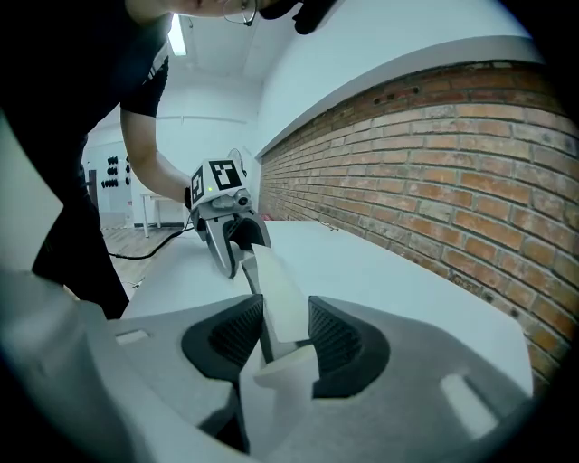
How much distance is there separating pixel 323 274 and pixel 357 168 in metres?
0.633

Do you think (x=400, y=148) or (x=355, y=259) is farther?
(x=400, y=148)

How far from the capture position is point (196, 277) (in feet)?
0.616

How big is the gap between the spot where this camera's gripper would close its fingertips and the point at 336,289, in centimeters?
14.7

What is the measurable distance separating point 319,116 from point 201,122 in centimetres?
224.2

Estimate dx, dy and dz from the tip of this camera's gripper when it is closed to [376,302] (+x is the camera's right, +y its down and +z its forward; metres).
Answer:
(0.154, 0.067, 0.083)

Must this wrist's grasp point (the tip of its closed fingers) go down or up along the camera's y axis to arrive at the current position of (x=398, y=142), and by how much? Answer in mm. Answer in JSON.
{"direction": "up", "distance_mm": 409}

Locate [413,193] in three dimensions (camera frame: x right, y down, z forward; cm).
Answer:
(44.7, -13.4, 37.6)

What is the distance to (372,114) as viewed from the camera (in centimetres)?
49.1

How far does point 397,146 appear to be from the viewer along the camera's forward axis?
41.1 centimetres

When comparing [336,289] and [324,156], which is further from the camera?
[324,156]

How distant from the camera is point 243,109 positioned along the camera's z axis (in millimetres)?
1990

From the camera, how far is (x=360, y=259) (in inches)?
12.60

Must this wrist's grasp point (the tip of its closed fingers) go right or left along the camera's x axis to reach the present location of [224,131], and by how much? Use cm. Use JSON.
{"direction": "left", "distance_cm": 115.8}

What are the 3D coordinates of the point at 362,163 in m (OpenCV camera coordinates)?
(0.373, -0.341, 0.600)

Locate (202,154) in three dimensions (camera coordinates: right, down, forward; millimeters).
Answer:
(-1555, -1378, 2030)

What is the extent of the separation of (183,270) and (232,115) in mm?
2940

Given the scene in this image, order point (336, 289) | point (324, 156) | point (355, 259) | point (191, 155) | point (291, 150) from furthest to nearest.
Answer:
point (191, 155), point (291, 150), point (324, 156), point (355, 259), point (336, 289)

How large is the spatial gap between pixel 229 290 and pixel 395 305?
0.269 m

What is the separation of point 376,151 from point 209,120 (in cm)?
276.8

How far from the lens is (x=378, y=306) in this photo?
0.592 ft

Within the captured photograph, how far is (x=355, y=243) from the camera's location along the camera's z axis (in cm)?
41.3

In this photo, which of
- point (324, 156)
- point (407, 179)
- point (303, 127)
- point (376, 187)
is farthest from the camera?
point (303, 127)

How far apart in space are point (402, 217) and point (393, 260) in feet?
0.692

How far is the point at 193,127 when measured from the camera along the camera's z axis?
1.772 meters

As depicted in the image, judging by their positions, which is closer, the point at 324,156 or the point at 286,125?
the point at 324,156

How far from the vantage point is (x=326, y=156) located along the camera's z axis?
0.886 m
